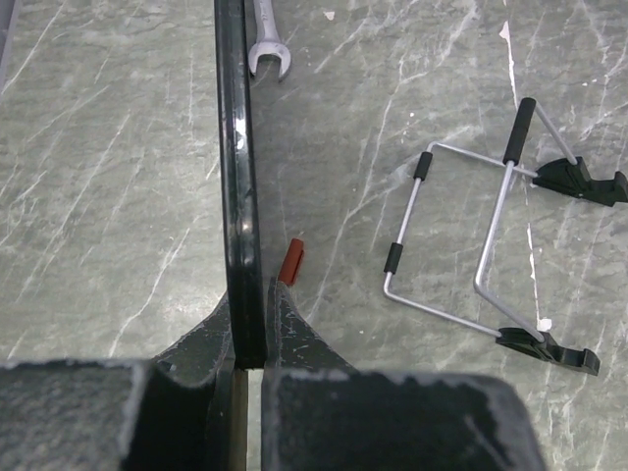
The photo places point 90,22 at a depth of 42 centimetres.
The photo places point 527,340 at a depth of 33 centimetres.
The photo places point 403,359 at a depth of 36 centimetres.
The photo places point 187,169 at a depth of 39 centimetres.
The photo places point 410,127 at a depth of 41 centimetres.
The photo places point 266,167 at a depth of 39 centimetres.
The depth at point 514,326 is 37 centimetres.
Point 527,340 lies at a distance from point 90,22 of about 50 centimetres.
